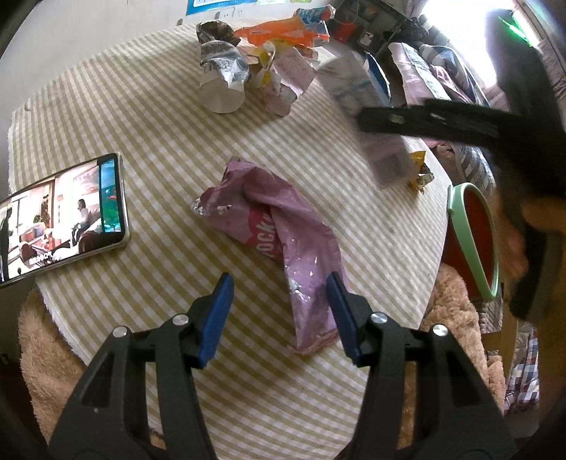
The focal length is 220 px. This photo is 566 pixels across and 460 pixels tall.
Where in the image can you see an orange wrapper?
(283, 32)

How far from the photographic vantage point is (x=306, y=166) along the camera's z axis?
19.7 centimetres

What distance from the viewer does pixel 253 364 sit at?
0.122 metres

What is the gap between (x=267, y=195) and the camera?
131mm

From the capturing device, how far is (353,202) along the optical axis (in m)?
0.204

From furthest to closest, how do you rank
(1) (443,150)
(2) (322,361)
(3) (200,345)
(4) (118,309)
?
1. (1) (443,150)
2. (2) (322,361)
3. (4) (118,309)
4. (3) (200,345)

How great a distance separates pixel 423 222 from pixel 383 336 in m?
0.244

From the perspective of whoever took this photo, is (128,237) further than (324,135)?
No

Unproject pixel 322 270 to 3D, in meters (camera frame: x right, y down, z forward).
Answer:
(0.024, 0.028, 0.125)

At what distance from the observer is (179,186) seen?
0.478 feet

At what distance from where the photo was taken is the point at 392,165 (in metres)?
0.151

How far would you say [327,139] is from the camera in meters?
0.223

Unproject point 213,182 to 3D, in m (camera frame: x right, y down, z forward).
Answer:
(-0.052, -0.030, 0.157)

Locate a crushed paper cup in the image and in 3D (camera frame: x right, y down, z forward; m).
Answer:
(221, 79), at (-0.052, -0.122, 0.152)

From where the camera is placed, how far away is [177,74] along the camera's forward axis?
18.0 cm

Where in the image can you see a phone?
(59, 216)

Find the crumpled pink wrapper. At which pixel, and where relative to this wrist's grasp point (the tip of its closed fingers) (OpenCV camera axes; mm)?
(279, 230), offset (-1, -30, -3)

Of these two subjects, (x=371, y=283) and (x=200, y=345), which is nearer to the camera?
(x=200, y=345)

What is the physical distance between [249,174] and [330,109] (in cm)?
18.6

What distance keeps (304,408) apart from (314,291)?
10.3cm

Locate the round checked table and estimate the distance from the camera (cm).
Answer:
[148, 116], 15.3 cm

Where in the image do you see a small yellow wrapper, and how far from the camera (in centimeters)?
[423, 170], 24.7 centimeters

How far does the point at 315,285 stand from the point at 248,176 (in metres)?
0.074
